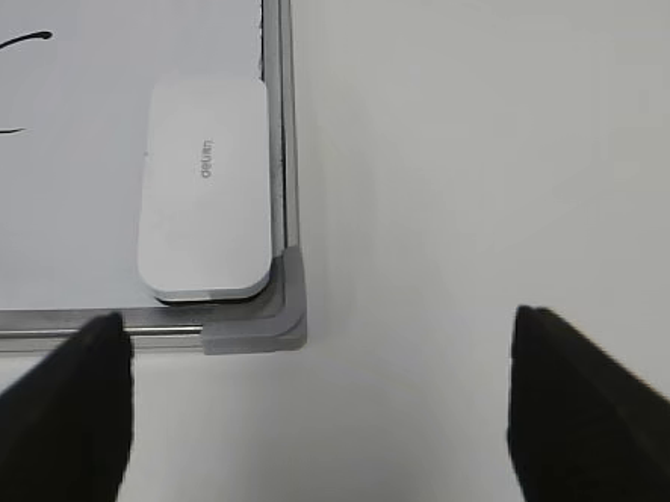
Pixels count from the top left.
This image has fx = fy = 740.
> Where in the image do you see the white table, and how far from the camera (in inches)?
(490,144), 17in
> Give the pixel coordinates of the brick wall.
I can't answer that: there isn't a brick wall in the photo.
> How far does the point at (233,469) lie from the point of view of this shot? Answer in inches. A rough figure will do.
13in.
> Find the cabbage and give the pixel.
I don't see a cabbage.
